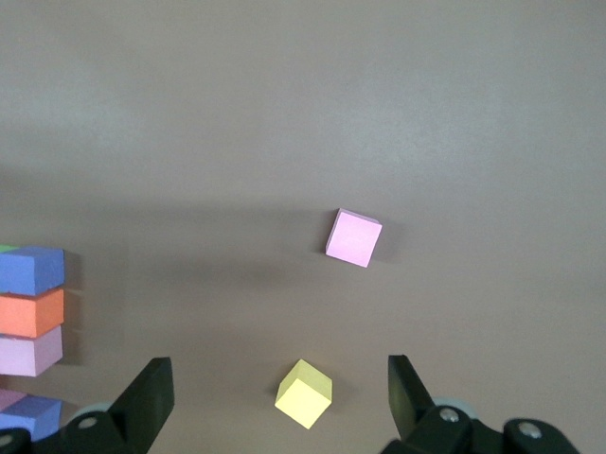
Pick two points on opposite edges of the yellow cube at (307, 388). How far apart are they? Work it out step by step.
Physical size ≈ 7.8 cm
Endpoints: (289, 415), (320, 372)
Apparent size = √((320 − 289)² + (415 − 372)²) = 53 px
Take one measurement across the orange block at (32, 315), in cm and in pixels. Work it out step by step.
Physical size ≈ 6.2 cm
Endpoints: (32, 297), (32, 337)
Apparent size = 337 − 297 = 40 px
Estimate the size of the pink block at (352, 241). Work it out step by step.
Physical size ≈ 6.5 cm
Endpoints: (346, 260), (361, 214)
Apparent size = √((361 − 346)² + (260 − 214)²) = 48 px
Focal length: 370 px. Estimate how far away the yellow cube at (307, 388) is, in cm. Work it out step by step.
Depth = focal length × physical size ÷ apparent size = 370 × 7.8 ÷ 53 = 54.5 cm
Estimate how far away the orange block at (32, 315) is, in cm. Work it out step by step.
Depth = focal length × physical size ÷ apparent size = 370 × 6.2 ÷ 40 = 57.4 cm
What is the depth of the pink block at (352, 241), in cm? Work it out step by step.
Depth = focal length × physical size ÷ apparent size = 370 × 6.5 ÷ 48 = 50.1 cm
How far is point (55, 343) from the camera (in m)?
0.596
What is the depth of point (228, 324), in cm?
59.1
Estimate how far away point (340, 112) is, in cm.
52.7
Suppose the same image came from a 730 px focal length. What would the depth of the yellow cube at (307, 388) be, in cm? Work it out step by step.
Depth = focal length × physical size ÷ apparent size = 730 × 7.8 ÷ 53 = 107.4 cm
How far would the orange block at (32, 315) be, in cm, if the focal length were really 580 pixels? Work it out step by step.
Depth = focal length × physical size ÷ apparent size = 580 × 6.2 ÷ 40 = 89.9 cm
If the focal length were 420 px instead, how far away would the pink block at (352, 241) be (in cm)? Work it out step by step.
Depth = focal length × physical size ÷ apparent size = 420 × 6.5 ÷ 48 = 56.9 cm
